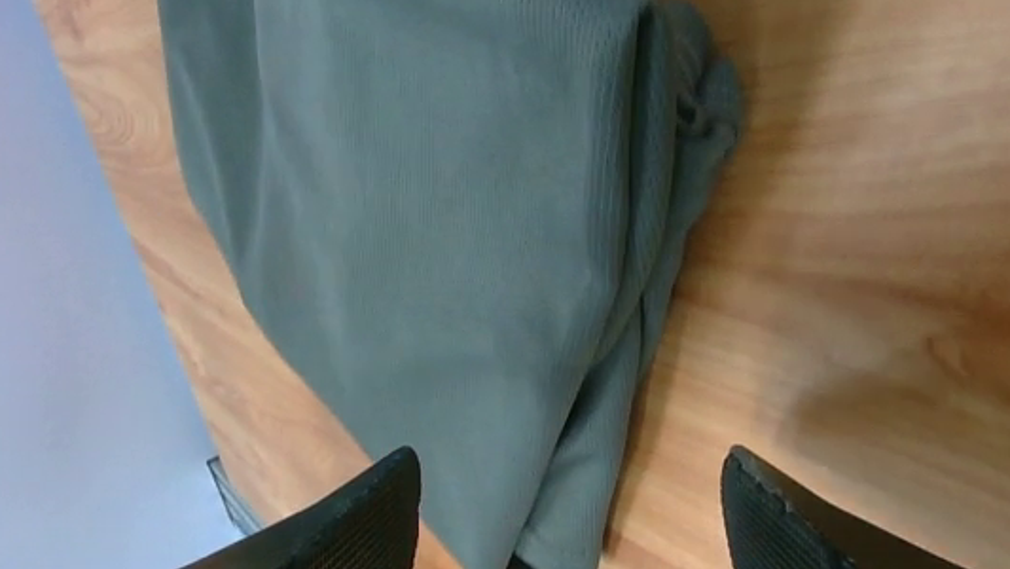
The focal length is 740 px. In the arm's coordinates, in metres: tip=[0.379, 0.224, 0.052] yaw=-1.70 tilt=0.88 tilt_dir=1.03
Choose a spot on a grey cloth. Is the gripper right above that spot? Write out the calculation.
Grey cloth: at (453, 137)
Spot straight below the gripper: (689, 405)
Gap right in the picture: about -0.044 m
Gap up in the picture: about 0.058 m
Picture right, in the arm's axes = (cos(yaw), sin(yaw)) = (cos(-1.70), sin(-1.70)) = (-0.129, -0.992)
Picture up, in the arm's axes = (-sin(yaw), cos(yaw)) = (0.992, -0.129)
Move = gap right * picture right + gap up * picture up = -0.044 * (-0.129, -0.992) + 0.058 * (0.992, -0.129) = (0.063, 0.036) m
Goal = tip + move = (0.379, 0.224) + (0.063, 0.036) = (0.442, 0.260) m
Length of the move = sqrt(0.063^2 + 0.036^2) = 0.073 m
Lined up (within 0.02 m)? 0.073 >= 0.02, so no
